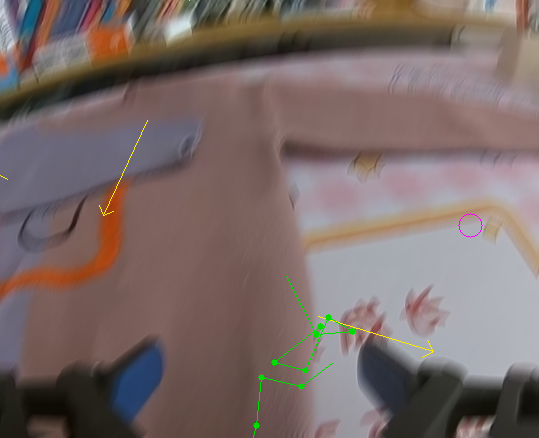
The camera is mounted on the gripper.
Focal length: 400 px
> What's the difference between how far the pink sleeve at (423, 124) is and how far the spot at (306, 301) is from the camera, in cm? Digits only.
12
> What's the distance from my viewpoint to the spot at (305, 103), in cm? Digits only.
38
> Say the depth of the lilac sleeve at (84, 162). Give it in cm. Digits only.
34
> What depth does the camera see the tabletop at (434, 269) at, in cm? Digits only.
23
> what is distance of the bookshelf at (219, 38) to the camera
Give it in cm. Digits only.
49
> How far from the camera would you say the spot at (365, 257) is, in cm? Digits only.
25
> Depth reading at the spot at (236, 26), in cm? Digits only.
51
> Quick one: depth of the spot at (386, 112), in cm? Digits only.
36
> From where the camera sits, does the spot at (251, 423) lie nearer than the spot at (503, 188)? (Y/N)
Y
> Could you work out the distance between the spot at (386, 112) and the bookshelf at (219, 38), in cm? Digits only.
26
